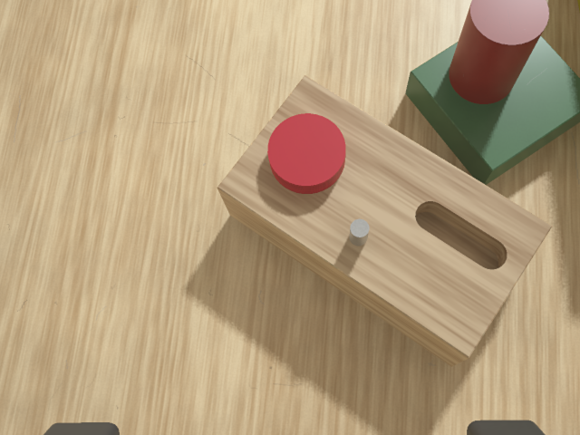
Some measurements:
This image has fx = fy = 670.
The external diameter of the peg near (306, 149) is 34 mm.
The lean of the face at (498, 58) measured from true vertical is 0 deg.
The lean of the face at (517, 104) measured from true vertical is 90 deg.
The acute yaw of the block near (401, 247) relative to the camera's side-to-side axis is 36 deg.
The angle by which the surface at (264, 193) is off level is 0 deg.
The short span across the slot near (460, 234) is 13 mm.
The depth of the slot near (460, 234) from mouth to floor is 15 mm.
